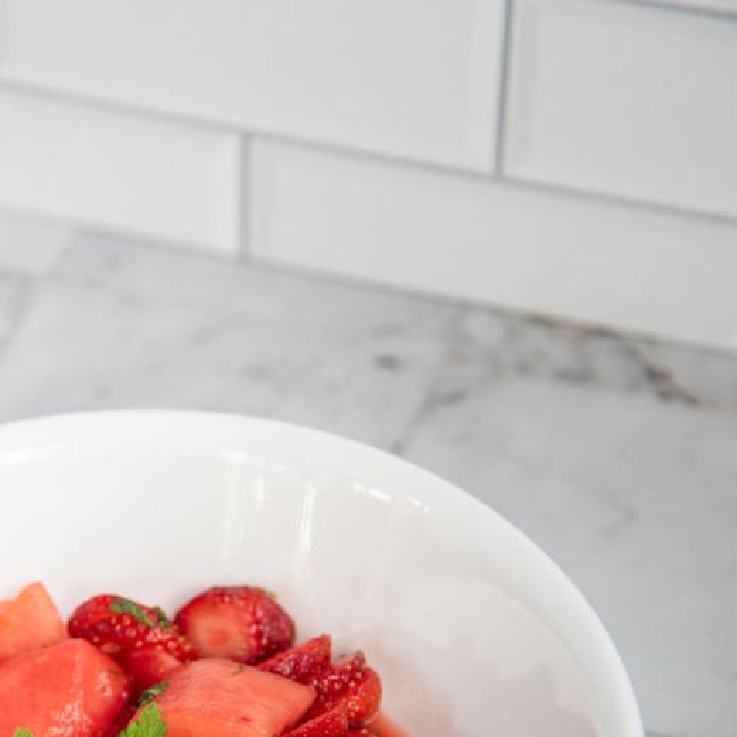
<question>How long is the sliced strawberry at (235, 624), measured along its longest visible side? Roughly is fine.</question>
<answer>34 millimetres</answer>
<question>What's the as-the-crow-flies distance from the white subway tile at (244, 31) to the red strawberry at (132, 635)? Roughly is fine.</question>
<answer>263 millimetres</answer>
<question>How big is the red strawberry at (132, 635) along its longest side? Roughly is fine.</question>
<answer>35 millimetres</answer>
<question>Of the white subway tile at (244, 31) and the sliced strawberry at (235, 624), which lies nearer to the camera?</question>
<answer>the sliced strawberry</answer>
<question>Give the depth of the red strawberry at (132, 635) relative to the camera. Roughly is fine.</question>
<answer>936 millimetres</answer>
